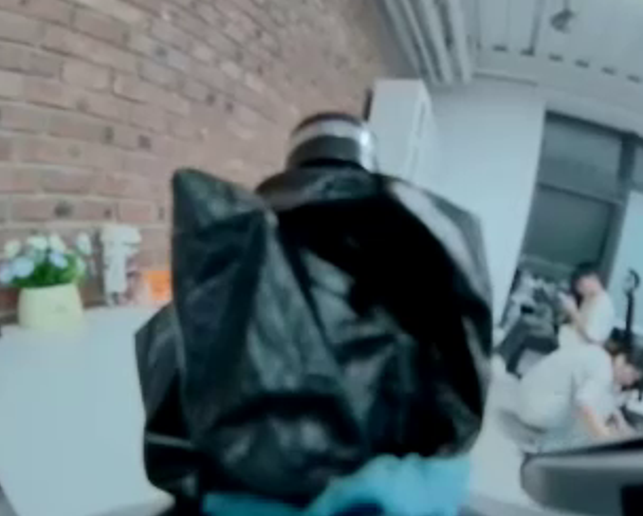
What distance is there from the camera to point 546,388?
144.2 centimetres

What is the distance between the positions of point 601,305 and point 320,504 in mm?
2736

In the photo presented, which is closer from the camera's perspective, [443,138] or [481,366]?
[481,366]

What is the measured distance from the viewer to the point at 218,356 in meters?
0.070

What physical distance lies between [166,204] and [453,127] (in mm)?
2634

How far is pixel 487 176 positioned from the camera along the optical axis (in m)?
2.600

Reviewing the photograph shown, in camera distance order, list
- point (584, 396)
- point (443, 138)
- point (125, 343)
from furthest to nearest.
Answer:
1. point (443, 138)
2. point (584, 396)
3. point (125, 343)

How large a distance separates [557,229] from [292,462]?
339.1 centimetres

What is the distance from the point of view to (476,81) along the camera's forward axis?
2.628 meters

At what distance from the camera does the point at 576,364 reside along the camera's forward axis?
1360mm

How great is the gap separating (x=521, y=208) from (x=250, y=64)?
240.6cm

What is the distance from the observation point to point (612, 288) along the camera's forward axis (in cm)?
235.7

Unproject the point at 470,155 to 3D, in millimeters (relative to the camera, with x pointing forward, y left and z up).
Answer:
(2652, -1261, 919)

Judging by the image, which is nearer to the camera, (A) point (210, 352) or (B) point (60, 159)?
(A) point (210, 352)

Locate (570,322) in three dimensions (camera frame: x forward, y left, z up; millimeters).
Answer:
(2201, -2036, -430)

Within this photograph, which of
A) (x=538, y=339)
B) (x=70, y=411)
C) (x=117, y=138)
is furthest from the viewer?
(x=538, y=339)

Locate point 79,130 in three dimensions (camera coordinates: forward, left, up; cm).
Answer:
(58.7, 50.2, 29.6)

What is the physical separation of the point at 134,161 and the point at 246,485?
33.17 inches

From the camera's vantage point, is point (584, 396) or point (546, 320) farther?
point (546, 320)

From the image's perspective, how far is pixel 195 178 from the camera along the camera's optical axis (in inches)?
3.32

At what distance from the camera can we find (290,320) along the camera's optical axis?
0.071m

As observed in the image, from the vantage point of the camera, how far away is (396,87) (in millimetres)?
1753
